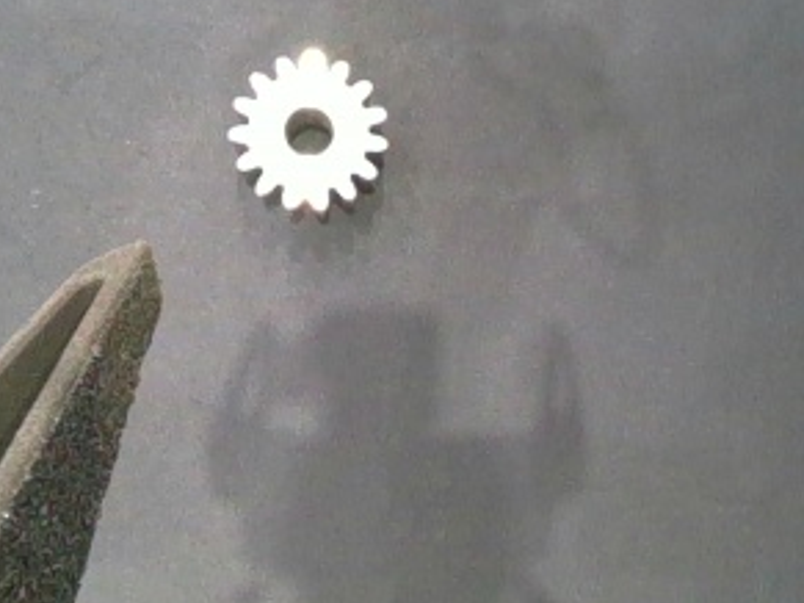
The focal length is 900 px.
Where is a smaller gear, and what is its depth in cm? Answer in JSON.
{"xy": [308, 100], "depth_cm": 28.9}
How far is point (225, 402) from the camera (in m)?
0.313
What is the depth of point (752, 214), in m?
0.331
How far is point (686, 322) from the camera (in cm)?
32.9
